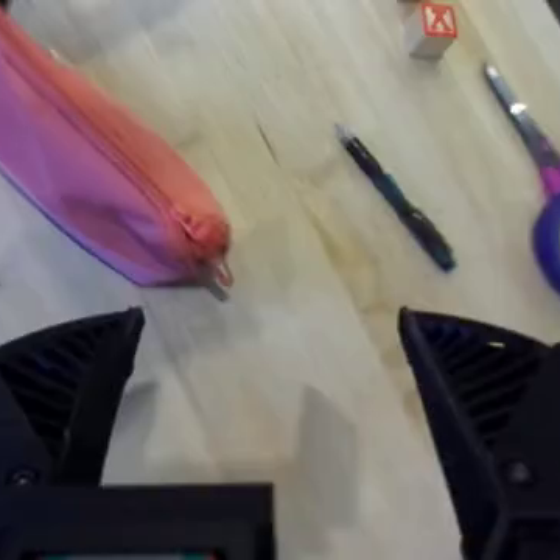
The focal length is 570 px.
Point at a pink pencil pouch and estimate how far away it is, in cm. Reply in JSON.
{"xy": [95, 170], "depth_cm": 31.3}
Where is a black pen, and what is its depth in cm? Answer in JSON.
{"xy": [423, 231], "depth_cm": 44.1}
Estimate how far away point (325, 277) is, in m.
0.421
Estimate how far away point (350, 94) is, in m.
0.461
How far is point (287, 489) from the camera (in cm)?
38.2
